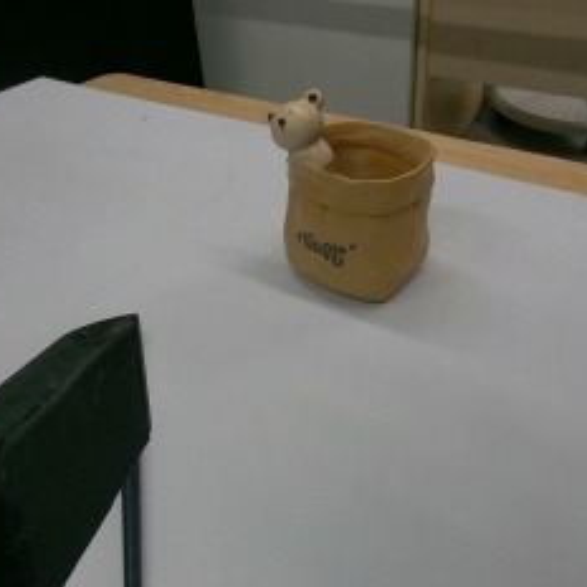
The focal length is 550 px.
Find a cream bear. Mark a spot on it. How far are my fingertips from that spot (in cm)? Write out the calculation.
Where the fingertips would meet: at (381, 335), depth ≈ 11.2 cm
Cream bear: at (297, 120), depth ≈ 26.6 cm
Forward = object depth - fingertip depth = 26.6 - 11.2 = 15.4 cm
Right of the fingertips ≈ -2.8 cm
Down from the fingertips ≈ -9.5 cm
Total distance = sqrt(forward^2 + right^2 + down^2) = sqrt(15.4^2 + (-2.8)^2 + (-9.5)^2) = 18.3 cm
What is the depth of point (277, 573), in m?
0.197
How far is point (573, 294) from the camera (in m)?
0.310
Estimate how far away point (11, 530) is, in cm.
6.2
